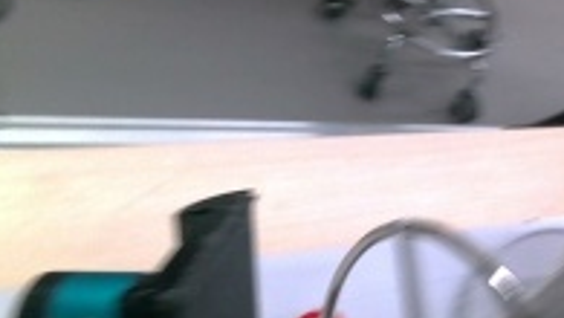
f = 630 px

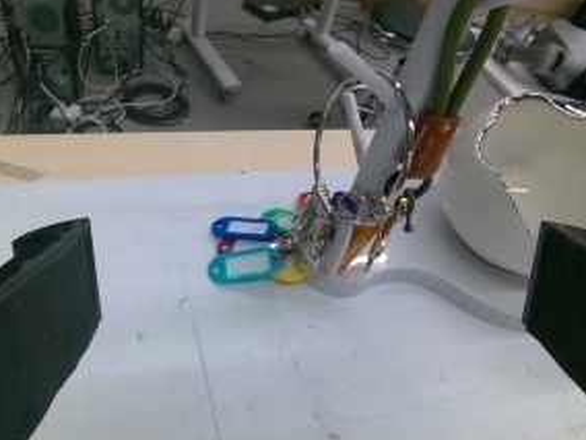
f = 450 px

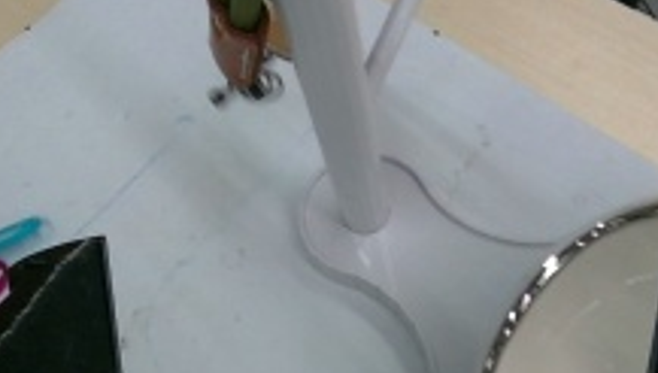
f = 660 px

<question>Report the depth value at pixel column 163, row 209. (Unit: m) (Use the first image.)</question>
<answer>0.313 metres</answer>
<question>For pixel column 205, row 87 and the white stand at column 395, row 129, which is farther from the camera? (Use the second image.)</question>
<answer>pixel column 205, row 87</answer>
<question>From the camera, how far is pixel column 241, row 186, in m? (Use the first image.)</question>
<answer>0.334 metres</answer>
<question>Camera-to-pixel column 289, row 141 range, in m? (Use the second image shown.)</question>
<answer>0.449 metres</answer>
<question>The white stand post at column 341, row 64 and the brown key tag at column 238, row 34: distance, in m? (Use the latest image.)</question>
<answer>0.037 metres</answer>
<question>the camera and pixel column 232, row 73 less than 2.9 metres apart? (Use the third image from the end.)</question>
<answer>yep</answer>
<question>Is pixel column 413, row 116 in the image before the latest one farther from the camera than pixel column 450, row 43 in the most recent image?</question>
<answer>nope</answer>
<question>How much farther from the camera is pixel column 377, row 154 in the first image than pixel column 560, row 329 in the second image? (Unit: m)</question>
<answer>0.288 metres</answer>
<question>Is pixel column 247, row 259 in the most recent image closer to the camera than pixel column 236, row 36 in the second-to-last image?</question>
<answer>yep</answer>
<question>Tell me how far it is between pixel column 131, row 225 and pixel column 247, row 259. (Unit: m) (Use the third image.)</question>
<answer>0.062 metres</answer>
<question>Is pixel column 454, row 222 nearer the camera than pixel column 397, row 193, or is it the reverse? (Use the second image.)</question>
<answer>pixel column 397, row 193</answer>
